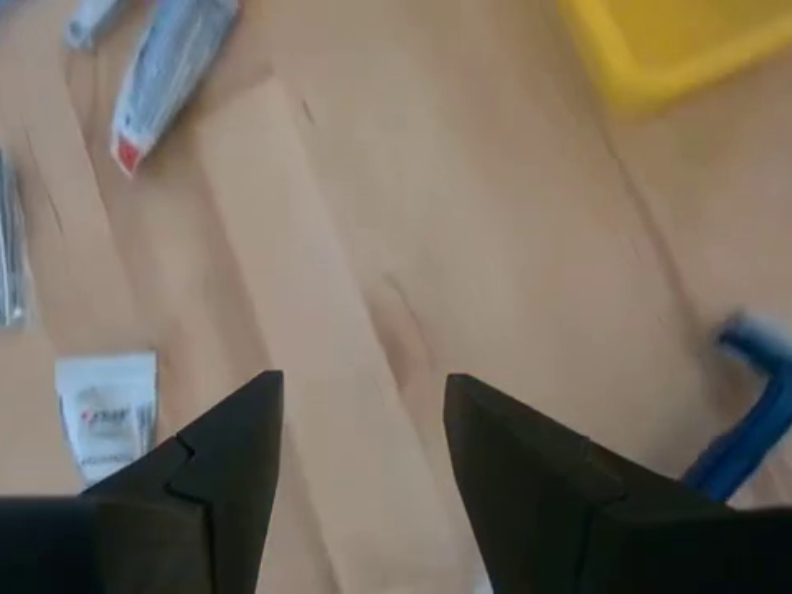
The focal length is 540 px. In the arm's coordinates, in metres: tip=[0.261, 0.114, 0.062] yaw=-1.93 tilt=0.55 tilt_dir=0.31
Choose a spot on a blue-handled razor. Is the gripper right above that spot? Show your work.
Blue-handled razor: pixel (774, 405)
Where the gripper would land: (437, 369)
Offset right in the image ~ 0.091 m
Offset up in the image ~ -0.007 m
Image right, in the arm's axes = (cos(yaw), sin(yaw)) = (cos(-1.93), sin(-1.93)) = (-0.352, -0.936)
Image up, in the arm's axes = (-sin(yaw), cos(yaw)) = (0.936, -0.352)
Move = offset right * image right + offset up * image up = 0.091 * (-0.352, -0.936) + (-0.007) * (0.936, -0.352) = (-0.039, -0.083) m
Goal = tip + move = (0.261, 0.114) + (-0.039, -0.083) = (0.222, 0.031) m
Length of the move = sqrt((-0.039)**2 + (-0.083)**2) = 0.092 m
Lined up (within 0.02 m)? 0.092 >= 0.02, so no
